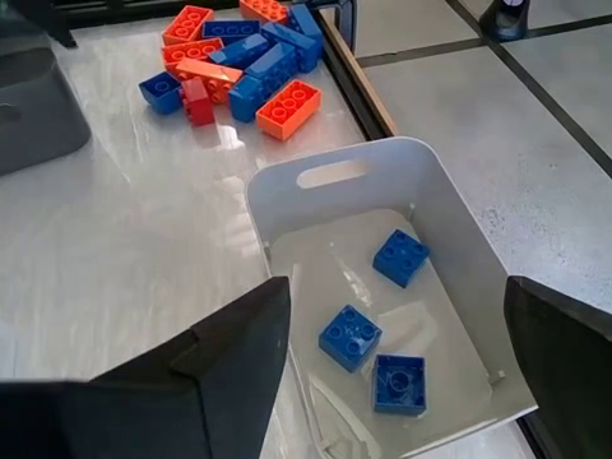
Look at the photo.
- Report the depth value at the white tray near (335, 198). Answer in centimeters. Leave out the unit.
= 32.8
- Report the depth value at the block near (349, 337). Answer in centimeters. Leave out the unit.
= 27.9
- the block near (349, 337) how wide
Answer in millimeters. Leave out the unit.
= 32
